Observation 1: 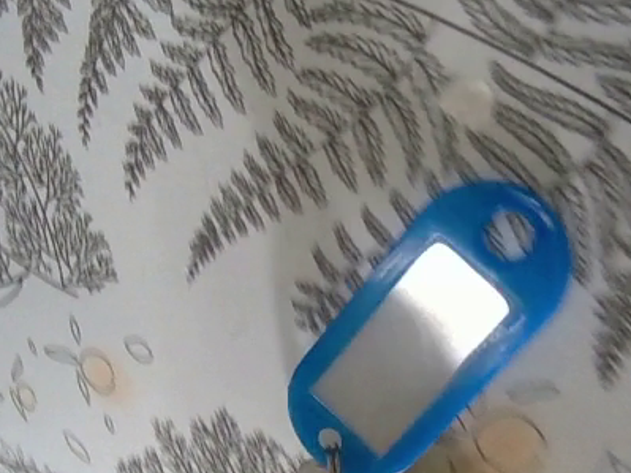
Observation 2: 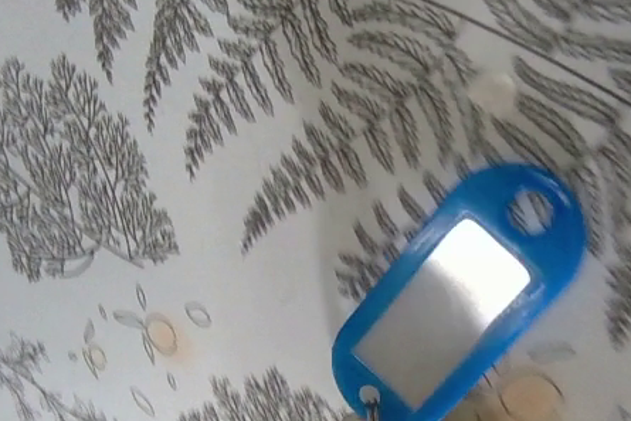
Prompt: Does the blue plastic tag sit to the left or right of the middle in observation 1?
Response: Right.

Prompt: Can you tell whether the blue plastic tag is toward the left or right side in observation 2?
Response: Right.

